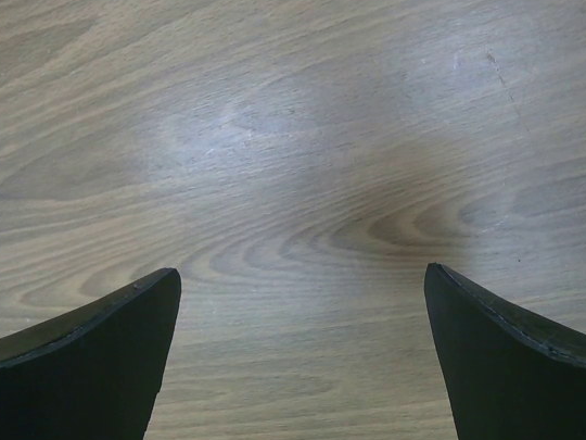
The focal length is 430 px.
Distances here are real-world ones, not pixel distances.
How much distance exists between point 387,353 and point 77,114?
20.5 cm

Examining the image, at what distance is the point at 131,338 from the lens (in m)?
0.113

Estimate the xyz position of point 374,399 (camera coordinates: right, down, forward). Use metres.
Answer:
(0.043, 0.094, 0.221)

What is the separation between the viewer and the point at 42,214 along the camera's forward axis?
0.251 meters

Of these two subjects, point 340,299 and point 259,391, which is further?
point 259,391

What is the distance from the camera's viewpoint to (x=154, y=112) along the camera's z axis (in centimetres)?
22.1

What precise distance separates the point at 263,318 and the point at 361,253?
64mm

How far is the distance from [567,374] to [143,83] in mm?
217

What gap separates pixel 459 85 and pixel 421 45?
24 millimetres

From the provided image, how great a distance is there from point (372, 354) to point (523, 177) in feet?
0.366

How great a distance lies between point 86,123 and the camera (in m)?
0.233

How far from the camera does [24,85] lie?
238mm

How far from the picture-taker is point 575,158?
17.6 cm

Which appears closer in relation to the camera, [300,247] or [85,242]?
[300,247]

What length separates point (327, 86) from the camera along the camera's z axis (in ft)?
0.646

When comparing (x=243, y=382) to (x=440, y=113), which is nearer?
(x=440, y=113)

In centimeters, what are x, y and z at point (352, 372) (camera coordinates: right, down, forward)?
(3.1, 7.9, 22.1)

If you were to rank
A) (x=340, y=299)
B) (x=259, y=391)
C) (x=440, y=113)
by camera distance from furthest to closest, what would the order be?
1. (x=259, y=391)
2. (x=340, y=299)
3. (x=440, y=113)

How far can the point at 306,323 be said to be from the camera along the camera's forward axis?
0.730 ft

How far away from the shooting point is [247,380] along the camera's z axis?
238 mm

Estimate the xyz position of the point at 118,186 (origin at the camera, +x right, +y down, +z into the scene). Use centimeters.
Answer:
(-9.3, -1.8, 23.5)

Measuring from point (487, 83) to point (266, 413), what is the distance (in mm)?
203

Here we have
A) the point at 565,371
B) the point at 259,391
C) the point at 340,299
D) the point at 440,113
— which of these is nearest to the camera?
the point at 565,371
